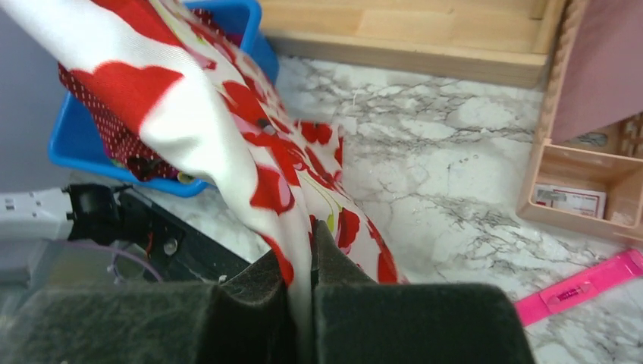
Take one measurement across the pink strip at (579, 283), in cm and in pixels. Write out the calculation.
Physical size ≈ 2.7 cm
Edge pixels: (576, 274), (587, 299)
Size in pixels = √((587 - 576)² + (299 - 274)²) = 27 px
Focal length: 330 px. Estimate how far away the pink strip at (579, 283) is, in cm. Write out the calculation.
Depth = focal length × physical size / size in pixels = 330 × 2.7 / 27 = 33.0 cm
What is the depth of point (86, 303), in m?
0.033
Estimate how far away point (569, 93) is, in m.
0.366
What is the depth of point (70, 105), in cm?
60.1
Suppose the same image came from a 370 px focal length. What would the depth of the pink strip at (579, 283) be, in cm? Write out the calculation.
Depth = focal length × physical size / size in pixels = 370 × 2.7 / 27 = 37.0 cm
